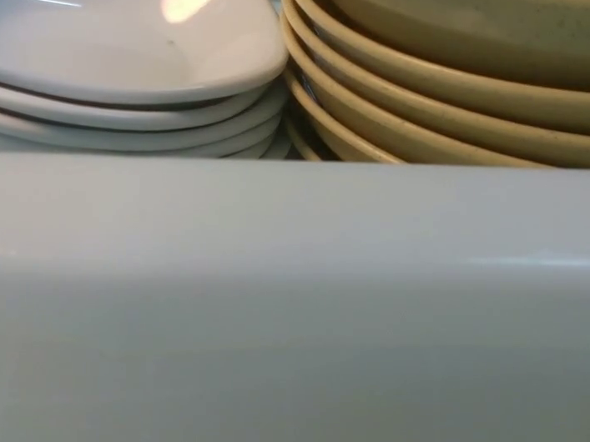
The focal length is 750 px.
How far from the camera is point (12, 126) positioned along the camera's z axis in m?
0.223

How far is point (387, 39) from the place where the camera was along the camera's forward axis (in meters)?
0.214

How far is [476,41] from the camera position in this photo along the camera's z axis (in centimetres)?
19.6

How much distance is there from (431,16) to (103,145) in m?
0.102

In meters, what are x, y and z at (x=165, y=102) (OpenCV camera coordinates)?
(-0.037, -0.035, 0.228)

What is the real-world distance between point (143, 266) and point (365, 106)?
10.8 cm

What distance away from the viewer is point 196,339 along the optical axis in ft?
0.478

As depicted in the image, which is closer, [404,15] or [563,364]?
[563,364]

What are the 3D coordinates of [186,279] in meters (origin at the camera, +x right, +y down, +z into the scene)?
(-0.019, 0.010, 0.136)

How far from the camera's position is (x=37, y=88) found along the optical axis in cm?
21.9

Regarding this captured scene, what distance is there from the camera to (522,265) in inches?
5.14

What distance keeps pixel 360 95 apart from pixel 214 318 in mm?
105

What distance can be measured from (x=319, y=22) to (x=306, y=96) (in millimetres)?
28

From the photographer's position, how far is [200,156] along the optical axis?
0.801ft

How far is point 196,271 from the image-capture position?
0.135 meters

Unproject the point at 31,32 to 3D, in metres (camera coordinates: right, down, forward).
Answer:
(-0.093, -0.067, 0.286)

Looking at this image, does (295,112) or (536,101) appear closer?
(536,101)

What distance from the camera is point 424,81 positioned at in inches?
8.25

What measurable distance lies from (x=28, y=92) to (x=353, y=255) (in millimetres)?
128

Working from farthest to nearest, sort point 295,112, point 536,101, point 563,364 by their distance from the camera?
point 295,112 > point 536,101 > point 563,364

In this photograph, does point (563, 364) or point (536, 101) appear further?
point (536, 101)

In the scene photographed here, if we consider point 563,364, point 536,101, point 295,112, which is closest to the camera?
point 563,364
